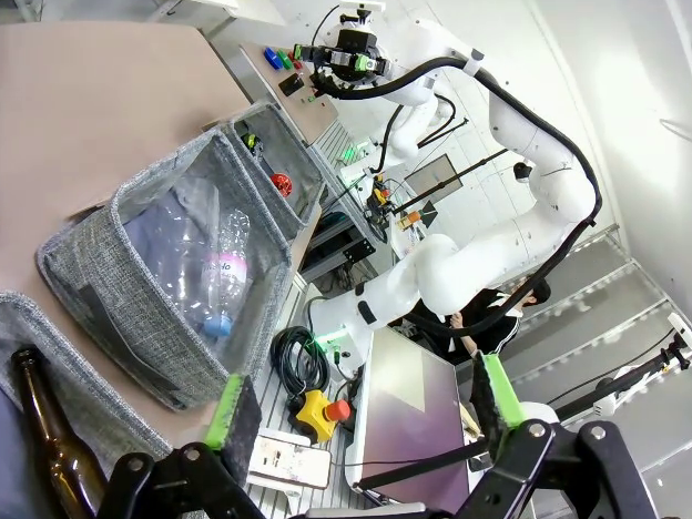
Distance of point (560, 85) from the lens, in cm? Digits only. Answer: 289.3
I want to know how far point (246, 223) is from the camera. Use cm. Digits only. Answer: 56.7
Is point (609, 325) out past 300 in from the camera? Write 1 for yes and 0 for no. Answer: 0
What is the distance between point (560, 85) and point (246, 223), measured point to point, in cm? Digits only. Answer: 338.0
